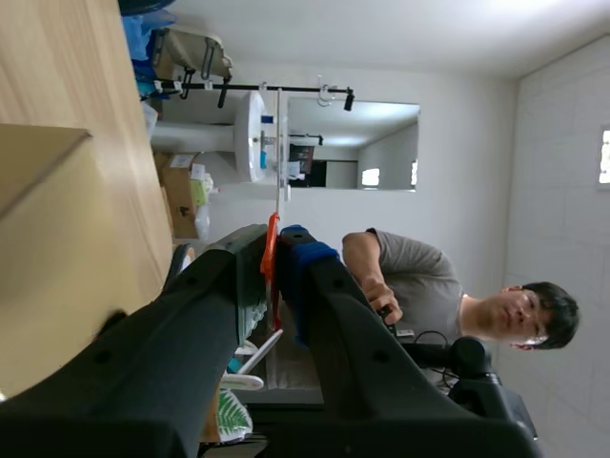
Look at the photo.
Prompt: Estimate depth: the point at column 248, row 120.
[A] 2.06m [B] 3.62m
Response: A

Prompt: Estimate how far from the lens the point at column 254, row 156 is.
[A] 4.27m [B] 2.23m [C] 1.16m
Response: B

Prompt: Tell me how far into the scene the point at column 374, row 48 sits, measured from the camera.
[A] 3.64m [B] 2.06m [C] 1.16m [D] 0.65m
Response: B

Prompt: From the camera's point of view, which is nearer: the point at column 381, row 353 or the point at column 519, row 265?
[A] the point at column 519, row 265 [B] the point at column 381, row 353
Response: B

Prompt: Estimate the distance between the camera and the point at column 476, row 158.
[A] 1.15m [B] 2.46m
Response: B

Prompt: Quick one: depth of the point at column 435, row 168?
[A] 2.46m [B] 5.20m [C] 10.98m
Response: A

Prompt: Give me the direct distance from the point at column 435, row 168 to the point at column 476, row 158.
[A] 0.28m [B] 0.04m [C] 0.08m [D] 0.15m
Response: A

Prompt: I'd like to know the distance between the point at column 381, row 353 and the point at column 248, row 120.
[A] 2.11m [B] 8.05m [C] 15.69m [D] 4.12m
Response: A

